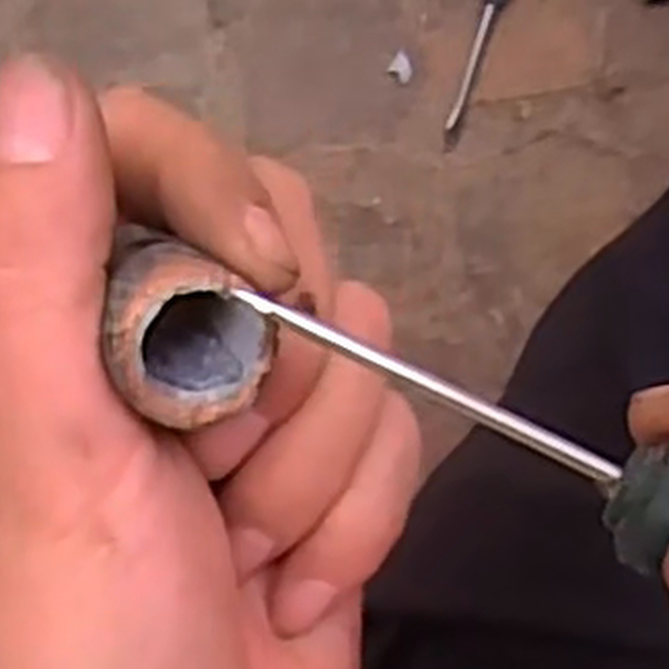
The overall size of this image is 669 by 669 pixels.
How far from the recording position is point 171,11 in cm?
77.7

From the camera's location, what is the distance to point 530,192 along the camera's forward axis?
74.3 centimetres

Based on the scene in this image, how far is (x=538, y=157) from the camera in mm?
743

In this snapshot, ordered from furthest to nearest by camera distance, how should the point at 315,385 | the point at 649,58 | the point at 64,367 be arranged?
1. the point at 649,58
2. the point at 315,385
3. the point at 64,367

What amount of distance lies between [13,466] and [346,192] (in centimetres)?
60.4

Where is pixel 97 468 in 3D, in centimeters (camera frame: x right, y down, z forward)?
(-3.1, 1.7, 16.9)

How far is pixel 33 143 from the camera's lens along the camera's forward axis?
6.62 inches

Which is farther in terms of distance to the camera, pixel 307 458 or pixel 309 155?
pixel 309 155

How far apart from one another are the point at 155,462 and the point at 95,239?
1.24 inches

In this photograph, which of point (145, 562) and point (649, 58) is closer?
point (145, 562)

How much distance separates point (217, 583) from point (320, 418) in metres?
0.030

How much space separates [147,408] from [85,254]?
0.022m

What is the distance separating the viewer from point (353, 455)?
0.661ft

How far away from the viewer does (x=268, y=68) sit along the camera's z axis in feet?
2.522

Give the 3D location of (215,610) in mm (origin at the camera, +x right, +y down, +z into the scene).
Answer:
(-17, 39, 182)

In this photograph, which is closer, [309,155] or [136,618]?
[136,618]

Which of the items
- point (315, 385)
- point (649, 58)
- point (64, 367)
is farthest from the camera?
point (649, 58)

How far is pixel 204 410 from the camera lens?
0.573ft

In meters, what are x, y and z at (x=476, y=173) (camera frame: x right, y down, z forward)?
(0.084, -0.095, 0.752)

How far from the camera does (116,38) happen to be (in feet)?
2.569

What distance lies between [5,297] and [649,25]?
63.1 centimetres

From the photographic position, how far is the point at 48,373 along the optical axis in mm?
166

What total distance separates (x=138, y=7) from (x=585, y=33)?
0.890 feet
